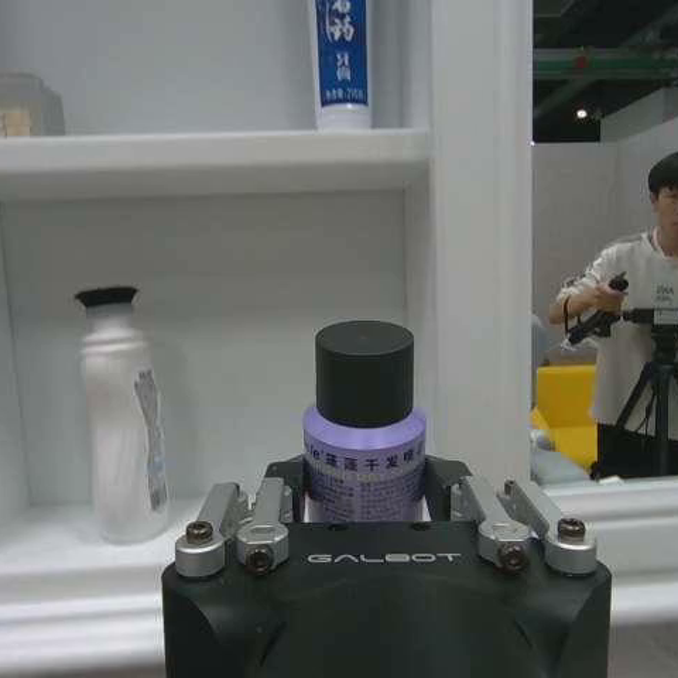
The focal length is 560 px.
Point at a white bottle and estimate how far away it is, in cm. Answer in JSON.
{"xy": [122, 415], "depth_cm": 31.5}
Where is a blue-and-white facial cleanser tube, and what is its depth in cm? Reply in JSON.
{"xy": [342, 55], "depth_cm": 31.7}
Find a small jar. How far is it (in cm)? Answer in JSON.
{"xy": [19, 106], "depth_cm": 30.1}
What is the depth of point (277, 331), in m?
0.385
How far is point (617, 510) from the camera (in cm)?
29.5
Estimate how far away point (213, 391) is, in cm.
38.6
